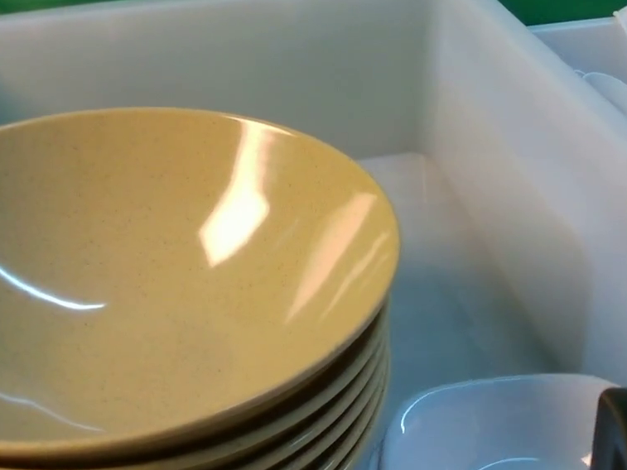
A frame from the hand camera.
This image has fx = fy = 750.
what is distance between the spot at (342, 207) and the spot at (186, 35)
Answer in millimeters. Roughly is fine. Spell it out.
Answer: Two hundred seventy-three millimetres
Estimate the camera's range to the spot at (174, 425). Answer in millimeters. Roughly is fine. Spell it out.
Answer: Two hundred eleven millimetres
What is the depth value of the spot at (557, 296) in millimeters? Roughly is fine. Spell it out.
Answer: Four hundred twenty-one millimetres
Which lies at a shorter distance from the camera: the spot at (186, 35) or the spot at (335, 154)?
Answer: The spot at (335, 154)
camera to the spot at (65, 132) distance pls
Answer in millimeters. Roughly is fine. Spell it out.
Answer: Three hundred seventy-eight millimetres
